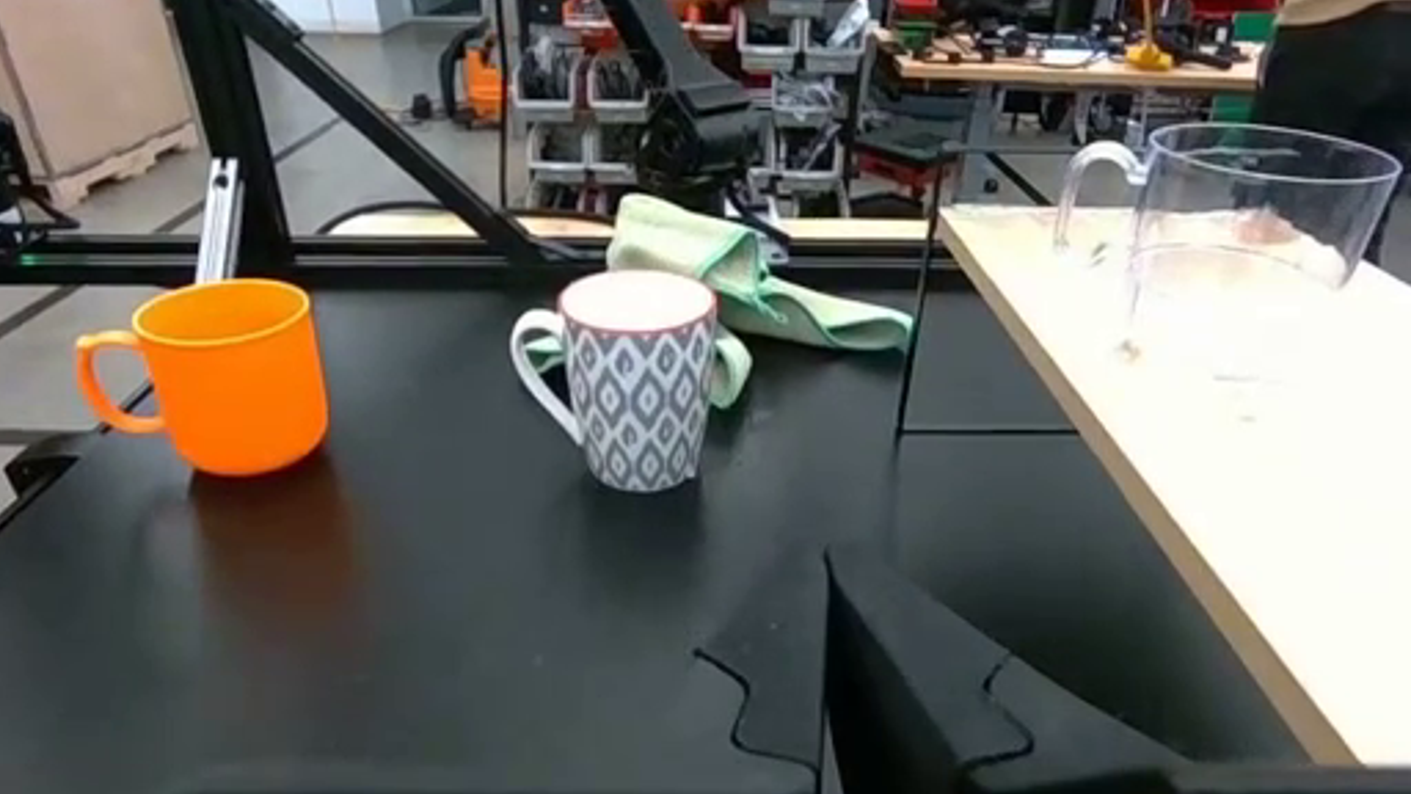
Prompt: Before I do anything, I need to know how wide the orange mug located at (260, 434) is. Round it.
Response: roughly 0.13 meters

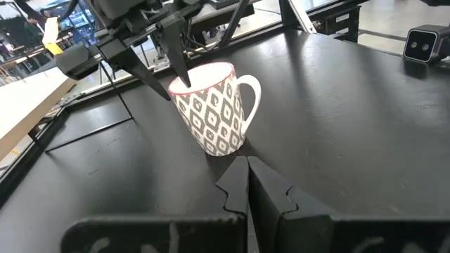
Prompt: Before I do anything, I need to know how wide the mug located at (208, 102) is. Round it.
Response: roughly 0.10 meters

